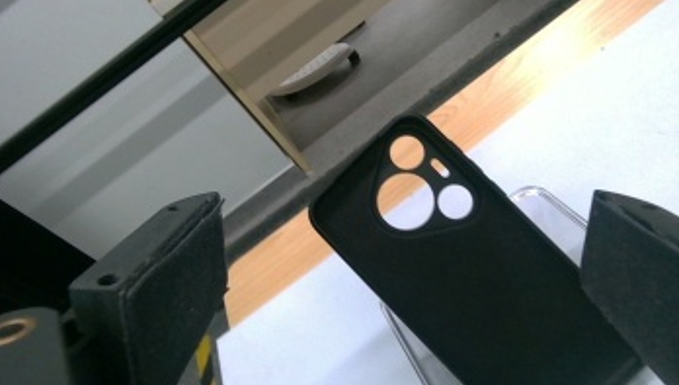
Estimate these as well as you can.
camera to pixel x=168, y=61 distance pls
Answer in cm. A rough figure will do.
118
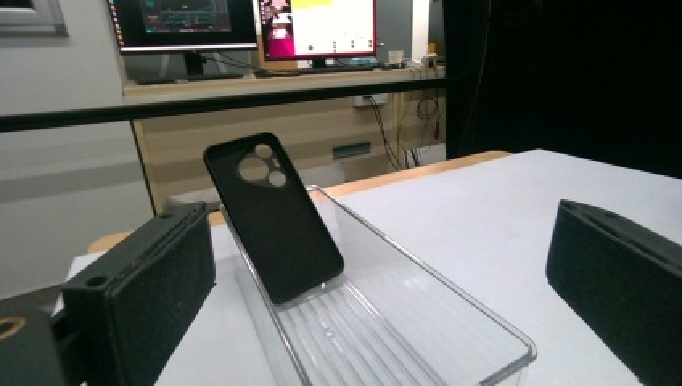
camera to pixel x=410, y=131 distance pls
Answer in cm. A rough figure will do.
186
